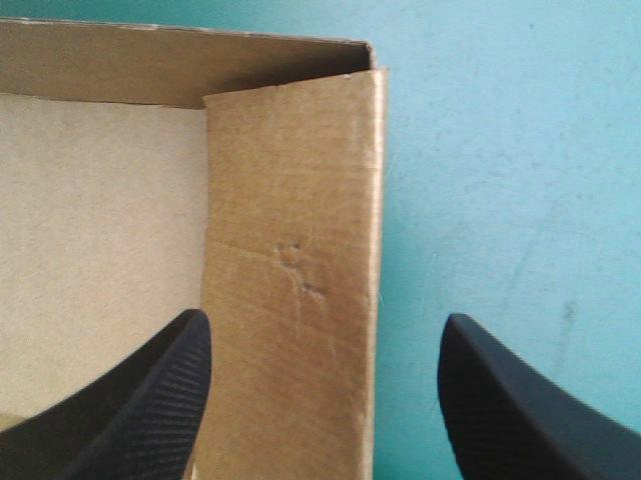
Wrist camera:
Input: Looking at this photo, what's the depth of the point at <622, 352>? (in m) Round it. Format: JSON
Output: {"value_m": 0.25}
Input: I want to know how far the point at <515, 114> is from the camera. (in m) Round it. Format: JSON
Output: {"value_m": 0.25}
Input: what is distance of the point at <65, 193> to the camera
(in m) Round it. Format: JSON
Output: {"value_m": 0.27}
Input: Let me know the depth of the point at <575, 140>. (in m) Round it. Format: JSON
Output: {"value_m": 0.25}
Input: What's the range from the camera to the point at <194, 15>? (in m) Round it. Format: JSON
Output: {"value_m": 0.26}
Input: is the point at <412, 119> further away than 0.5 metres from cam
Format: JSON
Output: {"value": false}
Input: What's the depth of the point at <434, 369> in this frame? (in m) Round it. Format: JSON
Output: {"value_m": 0.26}
